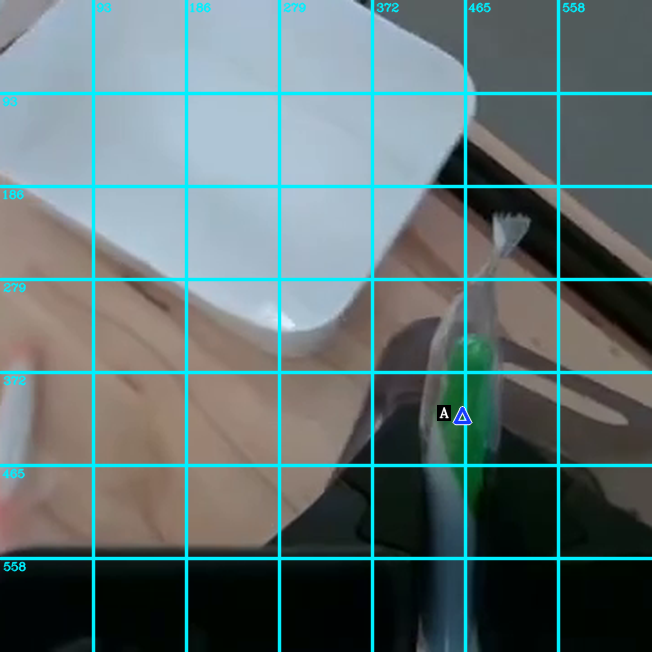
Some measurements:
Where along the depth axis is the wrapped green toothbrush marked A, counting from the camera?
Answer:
It's about 0.089 metres away.
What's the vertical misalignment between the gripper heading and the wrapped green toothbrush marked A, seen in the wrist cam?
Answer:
Offset is 0.012 metres up.
